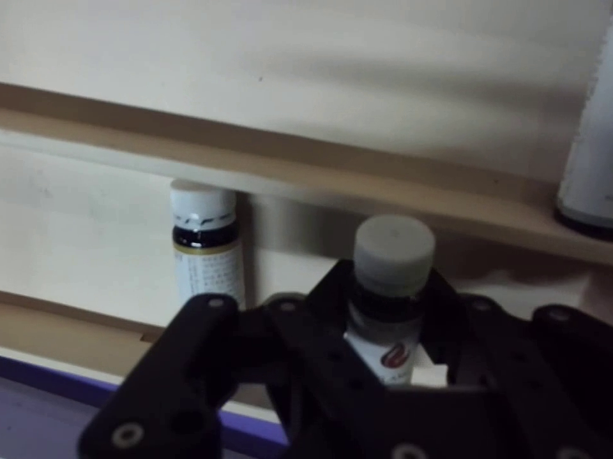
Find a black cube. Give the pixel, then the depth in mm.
There isn't a black cube in this view.

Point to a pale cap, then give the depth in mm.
(393, 255), 126 mm

